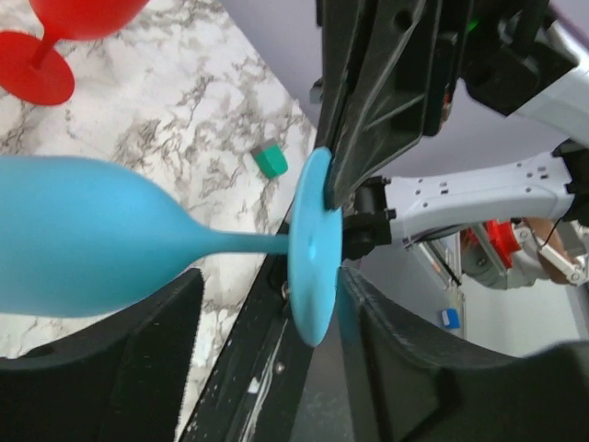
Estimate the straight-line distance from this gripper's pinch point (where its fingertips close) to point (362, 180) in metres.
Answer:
0.066

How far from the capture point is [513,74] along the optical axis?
26.7cm

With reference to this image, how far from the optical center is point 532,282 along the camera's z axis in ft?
4.853

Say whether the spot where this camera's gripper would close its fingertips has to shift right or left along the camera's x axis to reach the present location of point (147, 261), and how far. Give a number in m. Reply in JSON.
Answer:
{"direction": "left", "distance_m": 0.050}

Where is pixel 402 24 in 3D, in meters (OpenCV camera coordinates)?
(0.045, -0.081, 0.166)

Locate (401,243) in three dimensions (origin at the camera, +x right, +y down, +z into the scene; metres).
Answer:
(0.228, 0.048, 0.851)

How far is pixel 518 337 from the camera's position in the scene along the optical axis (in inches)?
86.46

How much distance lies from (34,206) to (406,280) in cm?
74.5

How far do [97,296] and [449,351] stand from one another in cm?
14.0

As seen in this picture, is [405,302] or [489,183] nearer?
[489,183]

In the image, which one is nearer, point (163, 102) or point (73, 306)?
point (73, 306)

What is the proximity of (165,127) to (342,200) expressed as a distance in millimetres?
352

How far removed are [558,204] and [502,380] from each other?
46.5cm

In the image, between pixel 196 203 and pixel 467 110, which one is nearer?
pixel 196 203

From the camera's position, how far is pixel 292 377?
1.549 feet

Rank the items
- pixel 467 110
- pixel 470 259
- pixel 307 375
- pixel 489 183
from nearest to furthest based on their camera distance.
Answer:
pixel 489 183 < pixel 307 375 < pixel 467 110 < pixel 470 259

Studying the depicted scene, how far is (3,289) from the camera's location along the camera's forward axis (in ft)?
0.508

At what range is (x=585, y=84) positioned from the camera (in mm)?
298

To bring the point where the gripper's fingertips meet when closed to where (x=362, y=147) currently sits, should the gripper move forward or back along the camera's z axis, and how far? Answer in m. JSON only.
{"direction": "forward", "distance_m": 0.026}

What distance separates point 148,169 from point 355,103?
31.3 centimetres

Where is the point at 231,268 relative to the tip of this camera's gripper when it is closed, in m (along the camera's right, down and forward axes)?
(-0.064, 0.035, 0.315)

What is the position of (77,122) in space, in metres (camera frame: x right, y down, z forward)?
(-0.209, -0.095, 0.378)

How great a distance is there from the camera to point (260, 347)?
0.453 meters

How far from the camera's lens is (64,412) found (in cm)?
5.5

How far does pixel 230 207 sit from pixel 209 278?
0.103m

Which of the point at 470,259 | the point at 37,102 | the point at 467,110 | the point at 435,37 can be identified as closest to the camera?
the point at 435,37

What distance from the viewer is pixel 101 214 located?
15.4cm
